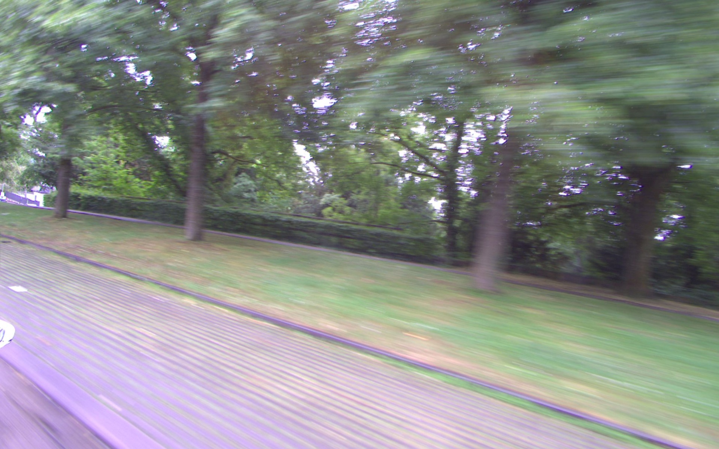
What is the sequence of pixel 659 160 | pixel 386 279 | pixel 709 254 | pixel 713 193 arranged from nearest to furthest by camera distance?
1. pixel 659 160
2. pixel 386 279
3. pixel 713 193
4. pixel 709 254

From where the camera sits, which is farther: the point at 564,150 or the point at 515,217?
the point at 515,217

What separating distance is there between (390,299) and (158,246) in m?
6.46

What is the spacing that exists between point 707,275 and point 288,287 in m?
18.8

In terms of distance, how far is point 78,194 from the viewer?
70.1ft

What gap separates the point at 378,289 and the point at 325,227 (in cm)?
864

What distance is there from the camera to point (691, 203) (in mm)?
15724

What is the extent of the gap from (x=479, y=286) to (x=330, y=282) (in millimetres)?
2917

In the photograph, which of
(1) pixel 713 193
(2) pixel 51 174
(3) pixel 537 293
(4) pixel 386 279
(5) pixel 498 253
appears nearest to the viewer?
(5) pixel 498 253

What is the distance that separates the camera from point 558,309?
7.04 meters

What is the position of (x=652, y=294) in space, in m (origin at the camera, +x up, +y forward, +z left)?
(-2.03, 13.11, -10.32)

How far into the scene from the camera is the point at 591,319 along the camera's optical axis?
6453mm

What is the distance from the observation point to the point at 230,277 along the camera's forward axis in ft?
23.1

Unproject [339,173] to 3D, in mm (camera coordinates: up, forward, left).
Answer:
(3272, 20669, 1222)

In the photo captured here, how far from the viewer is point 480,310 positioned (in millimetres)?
6193

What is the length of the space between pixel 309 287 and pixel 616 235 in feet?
54.2

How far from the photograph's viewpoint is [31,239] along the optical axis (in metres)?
9.55

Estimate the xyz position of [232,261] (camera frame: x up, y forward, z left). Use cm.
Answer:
(-59, 833, 290)

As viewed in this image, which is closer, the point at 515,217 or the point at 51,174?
the point at 515,217

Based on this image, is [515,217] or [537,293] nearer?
[537,293]

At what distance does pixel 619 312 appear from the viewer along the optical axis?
27.0 feet

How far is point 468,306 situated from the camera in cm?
634

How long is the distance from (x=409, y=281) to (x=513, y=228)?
679 inches
